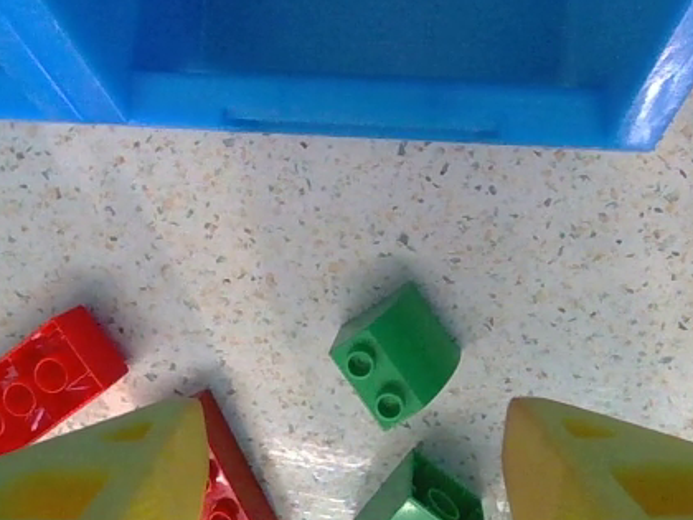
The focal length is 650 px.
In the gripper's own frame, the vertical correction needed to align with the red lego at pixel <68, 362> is 8 centimeters down.
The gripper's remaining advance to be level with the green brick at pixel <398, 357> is 9 centimeters.
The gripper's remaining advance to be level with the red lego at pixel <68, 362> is 11 centimeters.
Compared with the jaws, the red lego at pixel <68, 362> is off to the left.
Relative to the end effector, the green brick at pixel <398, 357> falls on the right.
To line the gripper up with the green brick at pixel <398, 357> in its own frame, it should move 2 centimeters right and 7 centimeters down.
